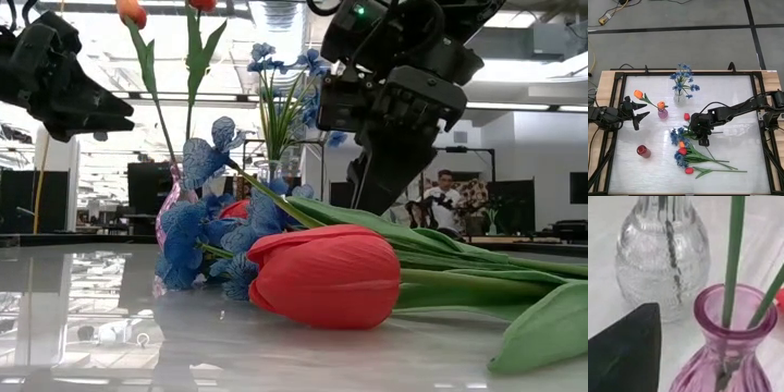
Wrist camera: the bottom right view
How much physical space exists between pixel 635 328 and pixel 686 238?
0.215 metres

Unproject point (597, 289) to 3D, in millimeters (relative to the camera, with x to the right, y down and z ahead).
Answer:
(-76, -5, 373)

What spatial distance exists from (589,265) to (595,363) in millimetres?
334

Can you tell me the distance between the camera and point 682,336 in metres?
0.335

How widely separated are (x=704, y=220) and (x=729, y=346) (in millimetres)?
308

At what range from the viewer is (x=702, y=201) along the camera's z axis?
0.508 metres

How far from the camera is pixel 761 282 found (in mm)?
394

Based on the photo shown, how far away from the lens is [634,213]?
0.302 meters

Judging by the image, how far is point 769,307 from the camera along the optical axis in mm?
191

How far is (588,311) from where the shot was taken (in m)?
0.352

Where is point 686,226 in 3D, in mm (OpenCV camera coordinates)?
(1, -48, 300)

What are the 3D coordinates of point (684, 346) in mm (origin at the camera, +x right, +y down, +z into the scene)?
(-1, 39, 328)

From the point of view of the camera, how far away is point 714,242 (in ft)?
1.443

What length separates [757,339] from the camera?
0.595 ft

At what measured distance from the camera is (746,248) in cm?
43.5
